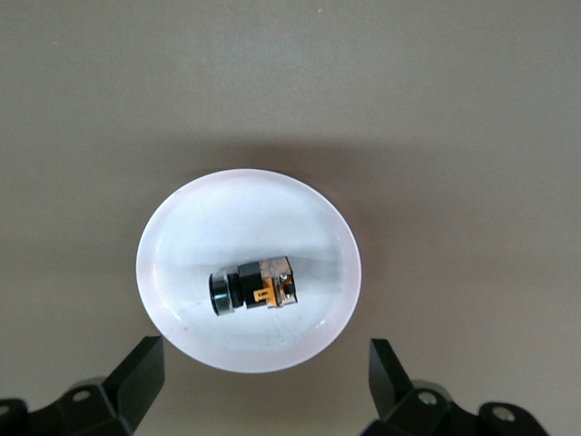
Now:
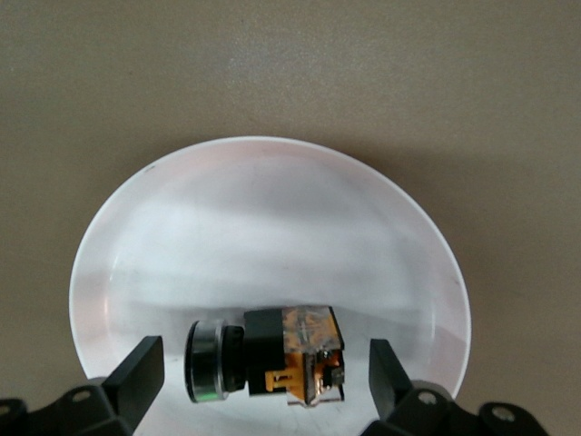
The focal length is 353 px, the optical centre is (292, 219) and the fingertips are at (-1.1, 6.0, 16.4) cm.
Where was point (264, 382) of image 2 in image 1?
[253, 297]
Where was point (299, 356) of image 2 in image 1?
[270, 281]
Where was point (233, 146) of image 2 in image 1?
[220, 175]
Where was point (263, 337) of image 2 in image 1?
[250, 275]
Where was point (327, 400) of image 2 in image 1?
[288, 303]
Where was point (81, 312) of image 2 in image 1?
[142, 280]
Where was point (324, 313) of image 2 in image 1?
[282, 260]
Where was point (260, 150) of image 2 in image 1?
[235, 175]
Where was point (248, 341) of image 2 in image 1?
[242, 278]
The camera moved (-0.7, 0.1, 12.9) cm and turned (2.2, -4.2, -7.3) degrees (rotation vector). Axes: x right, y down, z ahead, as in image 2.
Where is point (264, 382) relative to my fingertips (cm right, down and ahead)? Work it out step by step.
Same point in image 1: (253, 297)
Lens distortion: small
With the camera's turn undone = (253, 297) rotated by (-2.2, 4.2, 7.3) degrees = (268, 307)
Parallax in y = 307 − 382 = -75 px
Pixels from centre = 307 − 219 = 88 px
Depth = (focal length × move down − pixels from centre × move ahead) ÷ parallax = (353 × 0.1 − 88 × 12.9) ÷ (-75) = (35.3 − 1135.2) ÷ (-75) = -1099.9 ÷ (-75) = 14.7 cm
Right of the camera = (x − centre x) × depth ÷ focal length = (264 − 292) × 14.7 ÷ 353 = -1.2 cm
Down from the camera = (y − centre y) × depth ÷ focal length = (382 − 219) × 14.7 ÷ 353 = 6.8 cm
From the fingertips = (right, down, depth) − fingertips = (-1.2, 6.8, 14.7) − (-1.1, 6.0, 16.4) = (-0.1, 0.8, -1.7) cm
Between the fingers? yes
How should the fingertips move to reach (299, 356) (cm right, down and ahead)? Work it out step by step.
Same point in image 1: (270, 281)
Lens distortion: small
With the camera's turn undone = (270, 281) rotated by (-2.2, 4.2, 7.3) degrees = (287, 293)
Parallax in y = 293 − 356 = -63 px
Pixels from centre = 293 − 219 = 74 px
Depth = (focal length × move down − pixels from centre × move ahead) ÷ parallax = (353 × 0.1 − 74 × 12.9) ÷ (-63) = (35.3 − 954.6) ÷ (-63) = -919.3 ÷ (-63) = 14.6 cm
Right of the camera = (x − centre x) × depth ÷ focal length = (299 − 292) × 14.6 ÷ 353 = 0.3 cm
Down from the camera = (y − centre y) × depth ÷ focal length = (356 − 219) × 14.6 ÷ 353 = 5.7 cm
From the fingertips = (right, down, depth) − fingertips = (0.3, 5.7, 14.6) − (-1.1, 6.0, 16.4) = (1.4, -0.3, -1.8) cm
Between the fingers? yes
